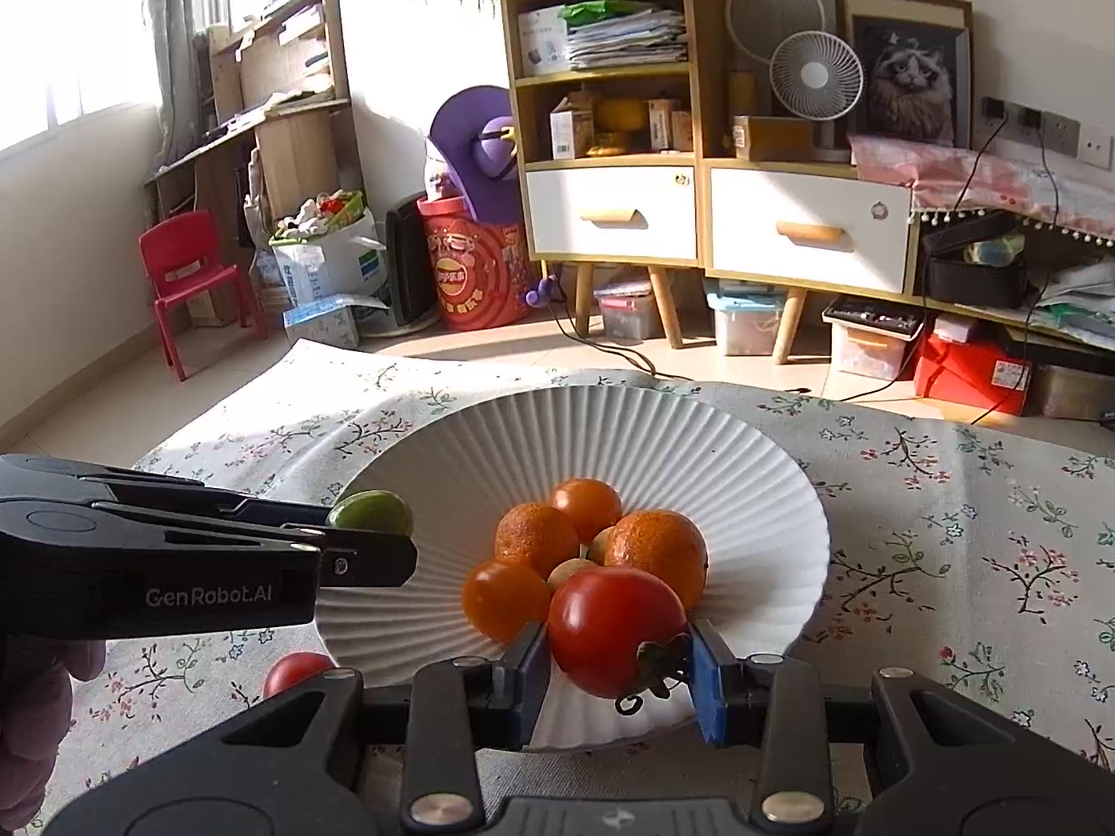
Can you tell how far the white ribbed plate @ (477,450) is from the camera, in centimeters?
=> around 29.1 cm
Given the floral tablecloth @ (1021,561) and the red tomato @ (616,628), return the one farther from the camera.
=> the floral tablecloth
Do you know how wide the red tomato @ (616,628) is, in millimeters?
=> around 31 mm
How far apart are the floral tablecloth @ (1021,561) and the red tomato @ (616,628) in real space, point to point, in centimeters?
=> around 21.6 cm
